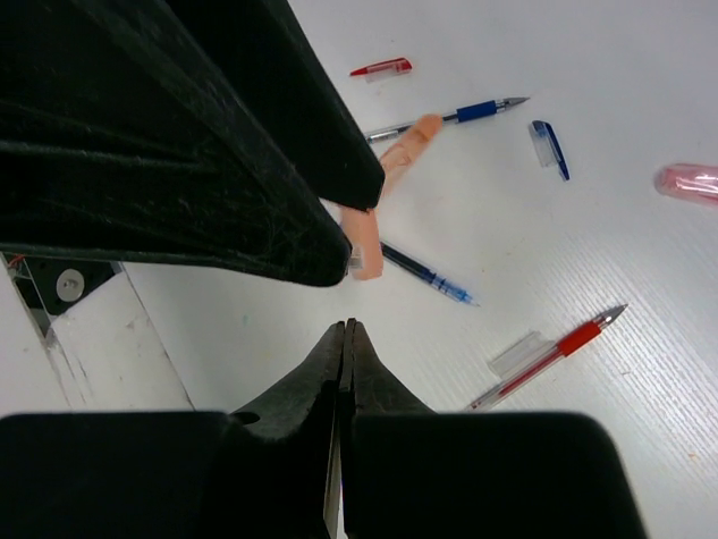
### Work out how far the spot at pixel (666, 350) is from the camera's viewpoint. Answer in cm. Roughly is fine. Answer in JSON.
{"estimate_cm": 29}

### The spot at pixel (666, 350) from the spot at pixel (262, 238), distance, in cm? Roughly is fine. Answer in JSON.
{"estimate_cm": 30}

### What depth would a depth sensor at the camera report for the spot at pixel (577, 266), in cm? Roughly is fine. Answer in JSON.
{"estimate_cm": 31}

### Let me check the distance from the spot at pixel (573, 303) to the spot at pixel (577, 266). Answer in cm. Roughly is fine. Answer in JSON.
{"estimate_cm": 3}

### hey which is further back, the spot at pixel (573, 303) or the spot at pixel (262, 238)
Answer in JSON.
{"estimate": "spot at pixel (573, 303)"}

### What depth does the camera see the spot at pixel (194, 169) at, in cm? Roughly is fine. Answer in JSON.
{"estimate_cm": 9}

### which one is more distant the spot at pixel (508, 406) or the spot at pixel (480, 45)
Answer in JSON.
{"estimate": "spot at pixel (480, 45)"}

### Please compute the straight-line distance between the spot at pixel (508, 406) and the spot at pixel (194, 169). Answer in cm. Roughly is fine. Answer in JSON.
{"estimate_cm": 28}

